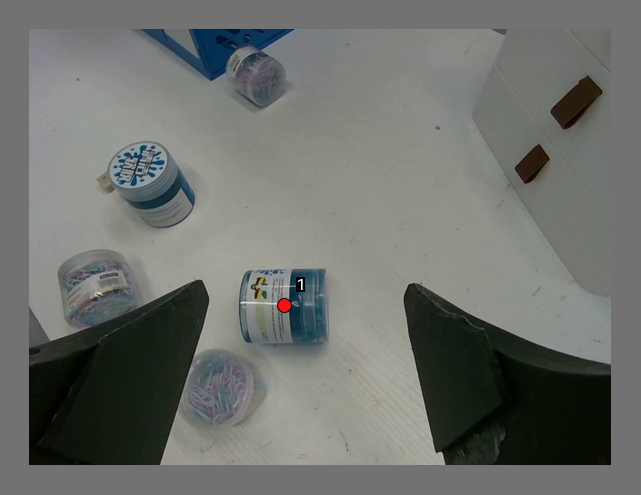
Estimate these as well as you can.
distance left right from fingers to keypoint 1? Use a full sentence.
Laterally, keypoint 1 lies away from the gripper tips by 2.3 centimetres left.
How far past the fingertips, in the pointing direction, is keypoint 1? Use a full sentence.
Along the gripper's pointing direction, keypoint 1 lies ahead of the fingertips by 6.5 centimetres.
